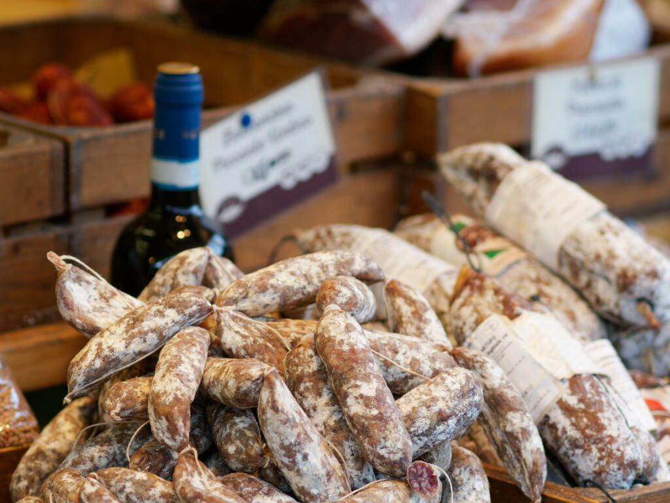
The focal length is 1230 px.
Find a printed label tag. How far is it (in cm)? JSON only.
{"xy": [267, 156], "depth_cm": 105.1}
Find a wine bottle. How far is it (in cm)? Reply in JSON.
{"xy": [169, 185], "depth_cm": 83.4}
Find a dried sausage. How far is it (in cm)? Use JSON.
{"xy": [362, 393], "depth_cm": 68.1}
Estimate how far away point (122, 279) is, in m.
0.867
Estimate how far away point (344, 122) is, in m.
1.127
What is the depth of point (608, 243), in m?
0.906
